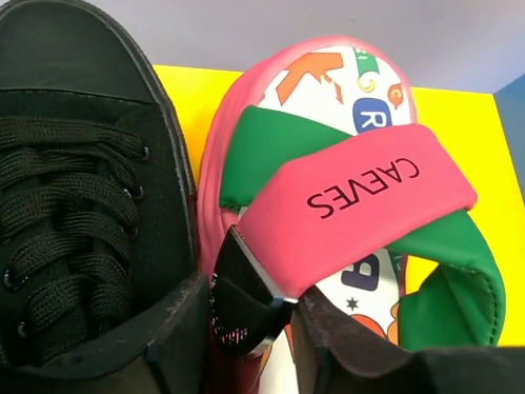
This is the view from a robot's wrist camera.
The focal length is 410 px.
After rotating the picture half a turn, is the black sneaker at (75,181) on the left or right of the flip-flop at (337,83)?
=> Right.
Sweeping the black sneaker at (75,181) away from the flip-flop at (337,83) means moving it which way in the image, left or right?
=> Left.
